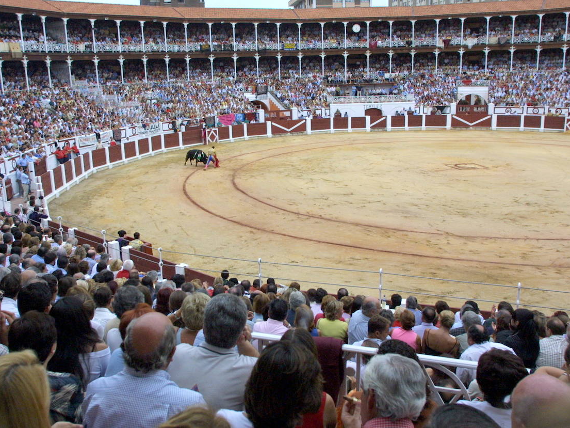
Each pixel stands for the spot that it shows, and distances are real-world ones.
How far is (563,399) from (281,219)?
15.7m

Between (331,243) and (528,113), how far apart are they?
3004 centimetres

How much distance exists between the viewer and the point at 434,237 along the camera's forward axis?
47.5ft

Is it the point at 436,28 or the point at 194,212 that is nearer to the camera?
the point at 194,212

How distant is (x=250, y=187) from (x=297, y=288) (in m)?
13.5

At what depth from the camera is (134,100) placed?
38.6m

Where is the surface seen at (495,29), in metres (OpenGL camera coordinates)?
(18.64, 16.38, -51.46)

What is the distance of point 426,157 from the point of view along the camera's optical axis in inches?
1037

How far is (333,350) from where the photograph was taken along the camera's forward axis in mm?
4108

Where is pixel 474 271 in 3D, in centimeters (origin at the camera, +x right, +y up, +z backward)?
(400, -121, -1223)

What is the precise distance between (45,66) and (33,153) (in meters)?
22.4

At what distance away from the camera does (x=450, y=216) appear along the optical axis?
16.4 meters

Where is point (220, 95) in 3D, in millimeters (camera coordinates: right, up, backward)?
(-4905, 9016, -43206)

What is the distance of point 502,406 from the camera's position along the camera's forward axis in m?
3.30

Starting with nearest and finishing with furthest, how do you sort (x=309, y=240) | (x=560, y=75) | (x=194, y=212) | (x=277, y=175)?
(x=309, y=240)
(x=194, y=212)
(x=277, y=175)
(x=560, y=75)

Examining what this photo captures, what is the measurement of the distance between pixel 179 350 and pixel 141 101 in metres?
37.7

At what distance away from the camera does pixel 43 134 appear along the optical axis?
2643cm

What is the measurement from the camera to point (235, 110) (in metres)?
40.8

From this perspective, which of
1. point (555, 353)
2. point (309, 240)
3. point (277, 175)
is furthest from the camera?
point (277, 175)

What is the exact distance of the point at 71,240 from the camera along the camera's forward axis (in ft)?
35.5

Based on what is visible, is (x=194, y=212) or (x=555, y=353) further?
(x=194, y=212)

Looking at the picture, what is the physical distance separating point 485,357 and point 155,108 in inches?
1459

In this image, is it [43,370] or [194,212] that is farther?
[194,212]
